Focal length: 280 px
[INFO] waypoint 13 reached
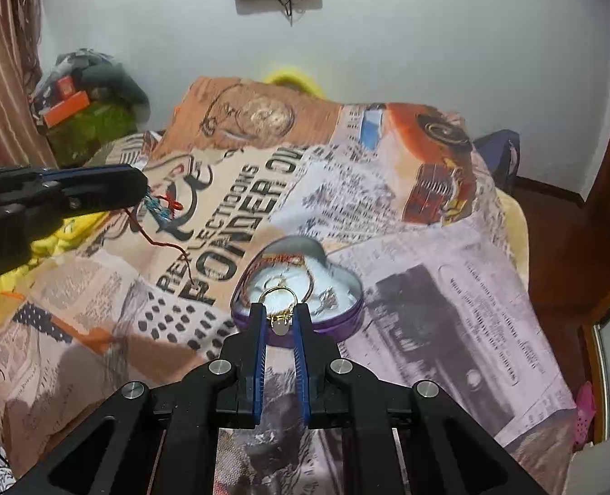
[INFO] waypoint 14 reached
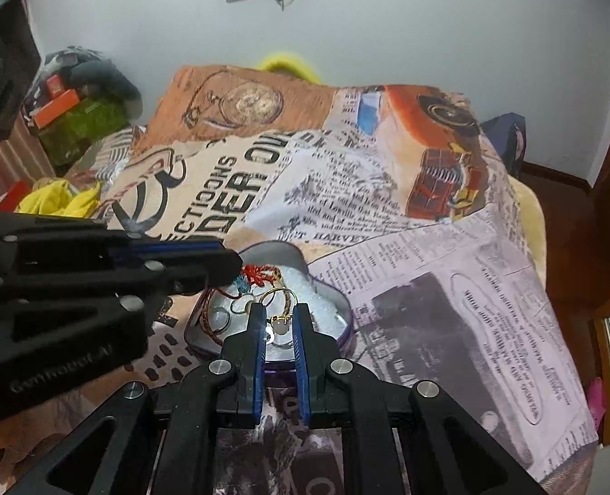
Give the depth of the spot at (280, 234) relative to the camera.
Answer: Depth: 256 millimetres.
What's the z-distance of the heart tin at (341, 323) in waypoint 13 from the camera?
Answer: 196 millimetres.
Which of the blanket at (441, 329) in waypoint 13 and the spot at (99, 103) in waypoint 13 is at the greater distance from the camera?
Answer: The spot at (99, 103) in waypoint 13 is farther.
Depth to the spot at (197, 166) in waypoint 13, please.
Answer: 484 millimetres from the camera.
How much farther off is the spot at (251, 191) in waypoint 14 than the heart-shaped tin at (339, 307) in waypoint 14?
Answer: 123 millimetres more distance.
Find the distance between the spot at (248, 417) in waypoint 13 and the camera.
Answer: Estimated at 64 millimetres.
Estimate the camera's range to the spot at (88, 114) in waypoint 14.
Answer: I'd say 1081 millimetres.
